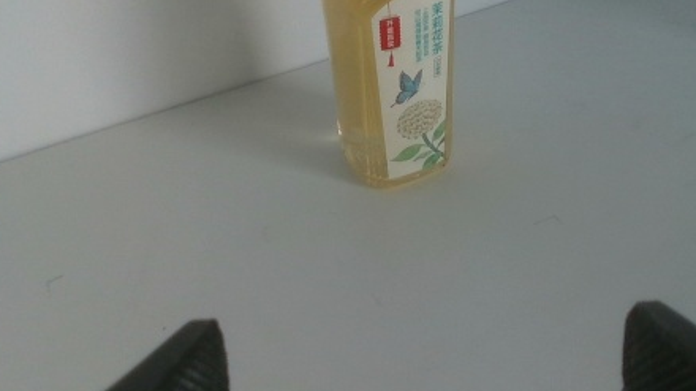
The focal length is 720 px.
(1) Determine whether the tea bottle near (391, 51) is positioned farther from the camera than the spot at (92, 268).
Solution: No.
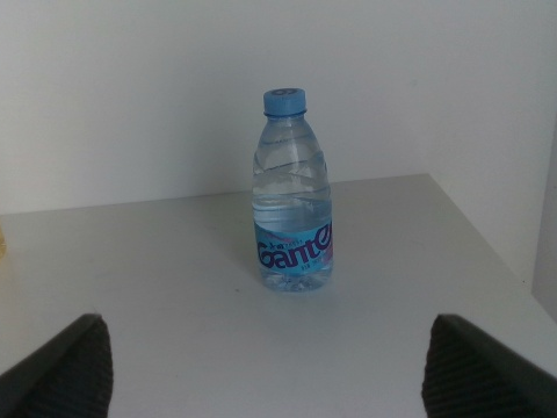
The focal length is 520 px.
(2) Determine whether the spot at (173, 323) is positioned farther from the camera than the spot at (475, 95).
Solution: No.
